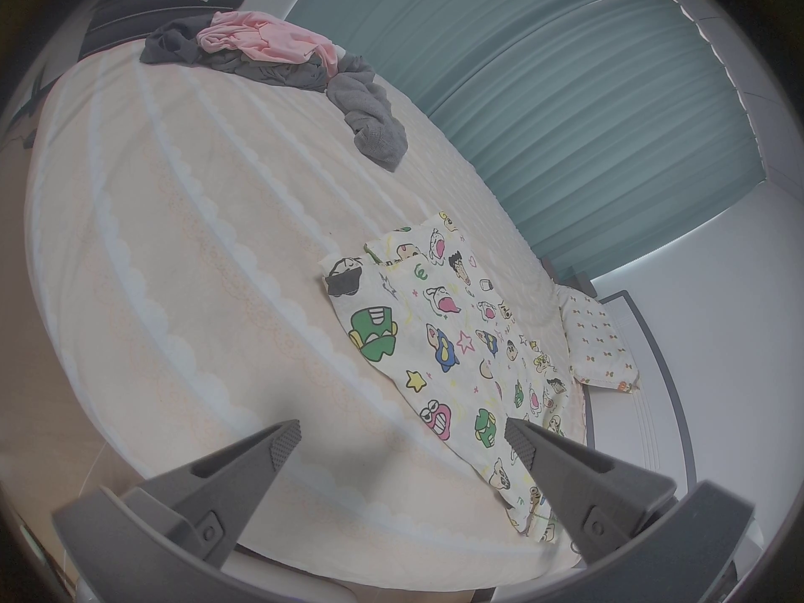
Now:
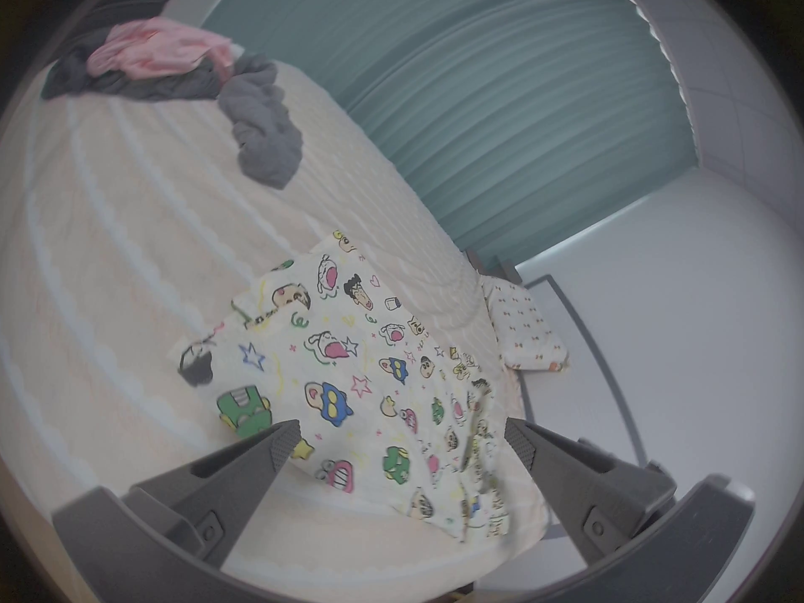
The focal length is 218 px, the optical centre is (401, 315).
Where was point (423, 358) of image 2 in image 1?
[509, 342]
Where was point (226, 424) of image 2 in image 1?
[354, 341]
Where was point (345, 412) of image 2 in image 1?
[453, 360]
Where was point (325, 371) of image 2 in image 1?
[439, 320]
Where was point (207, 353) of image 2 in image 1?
[358, 268]
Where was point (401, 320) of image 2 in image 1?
[493, 302]
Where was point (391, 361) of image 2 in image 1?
[485, 334]
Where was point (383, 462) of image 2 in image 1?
[476, 420]
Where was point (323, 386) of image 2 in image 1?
[438, 331]
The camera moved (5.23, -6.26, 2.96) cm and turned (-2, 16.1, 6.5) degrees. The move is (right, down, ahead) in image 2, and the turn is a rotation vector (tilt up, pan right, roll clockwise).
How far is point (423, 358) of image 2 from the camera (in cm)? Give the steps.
Same point in image 1: (509, 342)
Lens distortion: small
Without the rotation = (509, 342) rotated by (2, -16.1, -6.5) degrees = (442, 324)
Parallax in y = 324 − 358 = -34 px
Pixels from centre = 324 − 315 = 9 px
Depth = (focal length × move down − pixels from centre × move ahead) / parallax = (218 × (-6.26) − 9 × 2.96) / (-34) = (-1364.68 − 26.64) / (-34) = -1391.32 / (-34) = 40.9 cm
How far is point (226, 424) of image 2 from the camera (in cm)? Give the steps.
Same point in image 1: (354, 341)
Lens distortion: too large to triangulate
Estimated depth ≈ 13.3 cm
